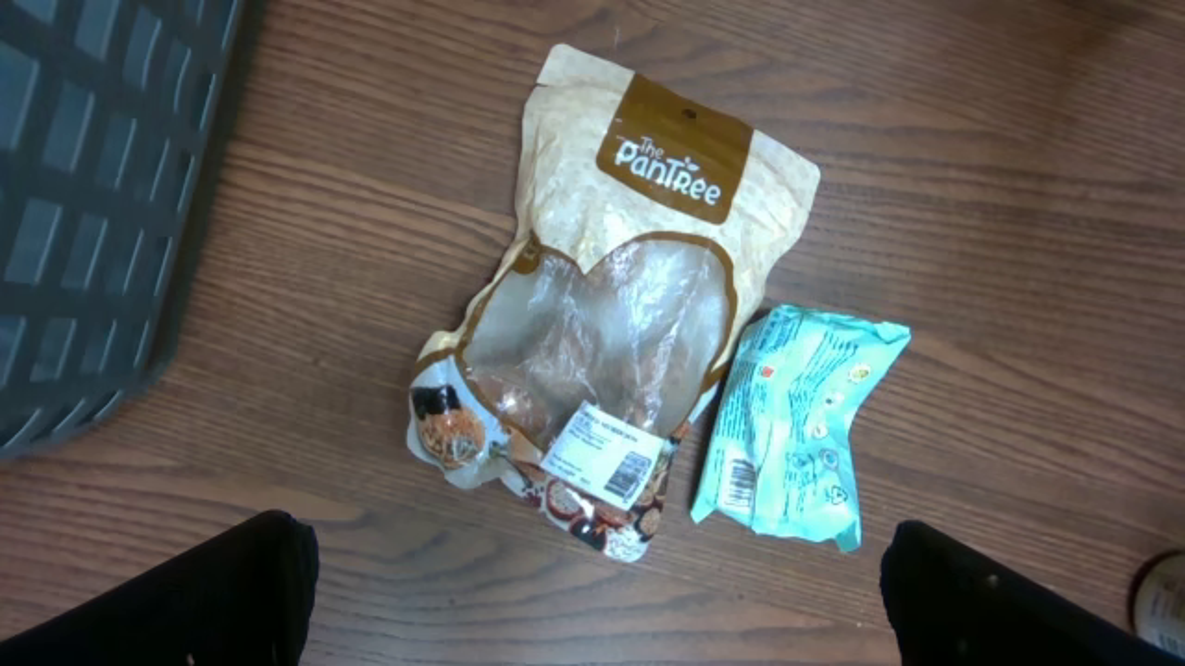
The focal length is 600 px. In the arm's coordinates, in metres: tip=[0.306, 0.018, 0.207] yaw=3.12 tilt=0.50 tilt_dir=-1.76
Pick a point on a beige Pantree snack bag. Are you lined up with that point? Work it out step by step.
Beige Pantree snack bag: at (561, 389)
Spot straight below the gripper: (554, 422)
Offset right in the image: about 0.003 m
Offset up in the image: about 0.015 m
Image right, in the arm's axes = (cos(yaw), sin(yaw)) = (cos(3.12), sin(3.12)) = (-1.000, 0.022)
Image up, in the arm's axes = (-sin(yaw), cos(yaw)) = (-0.022, -1.000)
Move = offset right * image right + offset up * image up = 0.003 * (-1.000, 0.022) + 0.015 * (-0.022, -1.000) = (-0.003, -0.015) m
Goal = tip + move = (0.306, 0.018) + (-0.003, -0.015) = (0.303, 0.003) m
Distance to move = sqrt((-0.003)^2 + (-0.015)^2) = 0.015 m
Lined up (within 0.02 m)? 0.015 < 0.02, so yes
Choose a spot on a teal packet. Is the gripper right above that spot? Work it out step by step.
Teal packet: at (817, 357)
Spot straight below the gripper: (554, 422)
Offset right in the image: about 0.123 m
Offset up in the image: about 0.031 m
Image right, in the arm's axes = (cos(yaw), sin(yaw)) = (cos(3.12), sin(3.12)) = (-1.000, 0.022)
Image up, in the arm's axes = (-sin(yaw), cos(yaw)) = (-0.022, -1.000)
Move = offset right * image right + offset up * image up = 0.123 * (-1.000, 0.022) + 0.031 * (-0.022, -1.000) = (-0.124, -0.028) m
Goal = tip + move = (0.306, 0.018) + (-0.124, -0.028) = (0.182, -0.010) m
Distance to move = sqrt((-0.124)^2 + (-0.028)^2) = 0.127 m
Lined up (within 0.02 m)? 0.127 >= 0.02, so no
